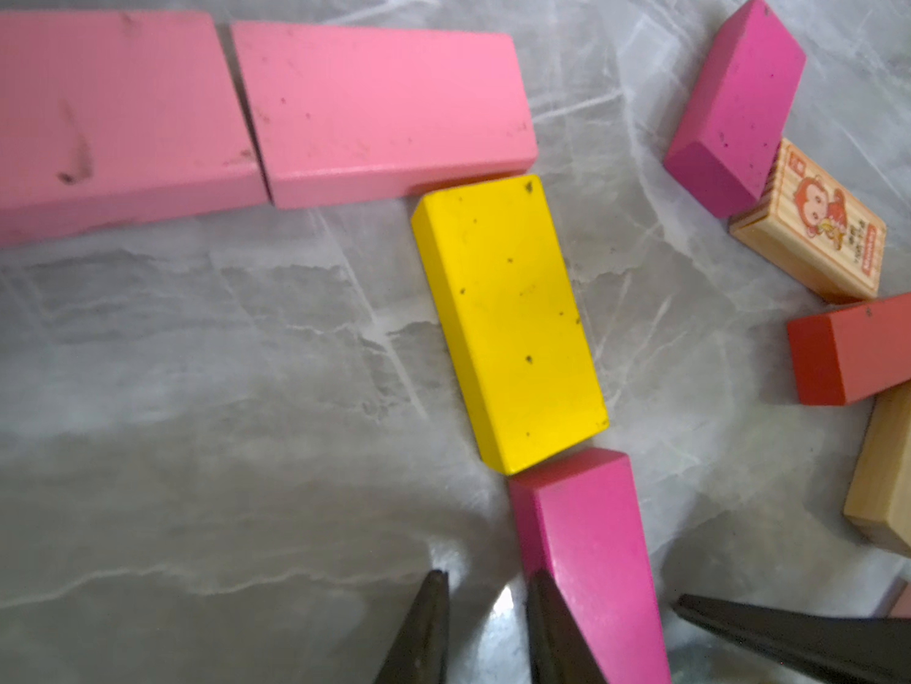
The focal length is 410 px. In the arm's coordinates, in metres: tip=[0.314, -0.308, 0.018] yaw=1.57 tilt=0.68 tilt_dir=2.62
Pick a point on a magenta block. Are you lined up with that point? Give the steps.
Magenta block: pixel (588, 573)
Where the gripper would land if lowered vertically: (476, 584)
Offset right in the picture ≈ 0.022 m
Offset up in the picture ≈ 0.004 m
Picture right, in the arm's axes = (cos(yaw), sin(yaw)) = (cos(1.57), sin(1.57)) = (0.001, 1.000)
Picture up, in the arm's axes = (-sin(yaw), cos(yaw)) = (-1.000, 0.001)
Move = offset right × picture right + offset up × picture up = 0.022 × (0.001, 1.000) + 0.004 × (-1.000, 0.001) = (-0.004, 0.022) m
New position = tip + move = (0.314, -0.308) + (-0.004, 0.022) = (0.310, -0.286) m
Distance to move = √((-0.004)² + 0.022²) = 0.022 m
Lined up (within 0.02 m)? 0.022 ≥ 0.02, so no
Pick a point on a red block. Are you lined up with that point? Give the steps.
Red block: pixel (862, 348)
Where the gripper would land if lowered vertically: (476, 584)
Offset right in the picture ≈ 0.136 m
Offset up in the picture ≈ 0.060 m
Picture right, in the arm's axes = (cos(yaw), sin(yaw)) = (cos(1.57), sin(1.57)) = (0.001, 1.000)
Picture up, in the arm's axes = (-sin(yaw), cos(yaw)) = (-1.000, 0.001)
Move = offset right × picture right + offset up × picture up = 0.136 × (0.001, 1.000) + 0.060 × (-1.000, 0.001) = (-0.060, 0.136) m
New position = tip + move = (0.314, -0.308) + (-0.060, 0.136) = (0.254, -0.172) m
Distance to move = √((-0.060)² + 0.136²) = 0.149 m
Lined up (within 0.02 m)? 0.149 ≥ 0.02, so no
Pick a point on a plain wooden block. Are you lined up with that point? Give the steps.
Plain wooden block: pixel (902, 468)
Where the gripper would land if lowered vertically: (476, 584)
Offset right in the picture ≈ 0.159 m
Offset up in the picture ≈ 0.020 m
Picture right, in the arm's axes = (cos(yaw), sin(yaw)) = (cos(1.57), sin(1.57)) = (0.001, 1.000)
Picture up, in the arm's axes = (-sin(yaw), cos(yaw)) = (-1.000, 0.001)
Move = offset right × picture right + offset up × picture up = 0.159 × (0.001, 1.000) + 0.020 × (-1.000, 0.001) = (-0.020, 0.159) m
New position = tip + move = (0.314, -0.308) + (-0.020, 0.159) = (0.294, -0.149) m
Distance to move = √((-0.020)² + 0.159²) = 0.160 m
Lined up (within 0.02 m)? 0.160 ≥ 0.02, so no
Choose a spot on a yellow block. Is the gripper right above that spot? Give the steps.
Yellow block: pixel (510, 319)
Where the gripper would land if lowered vertically: (476, 584)
Offset right in the picture ≈ 0.002 m
Offset up in the picture ≈ 0.059 m
Picture right, in the arm's axes = (cos(yaw), sin(yaw)) = (cos(1.57), sin(1.57)) = (0.001, 1.000)
Picture up, in the arm's axes = (-sin(yaw), cos(yaw)) = (-1.000, 0.001)
Move = offset right × picture right + offset up × picture up = 0.002 × (0.001, 1.000) + 0.059 × (-1.000, 0.001) = (-0.059, 0.002) m
New position = tip + move = (0.314, -0.308) + (-0.059, 0.002) = (0.255, -0.306) m
Distance to move = √((-0.059)² + 0.002²) = 0.059 m
Lined up (within 0.02 m)? 0.059 ≥ 0.02, so no
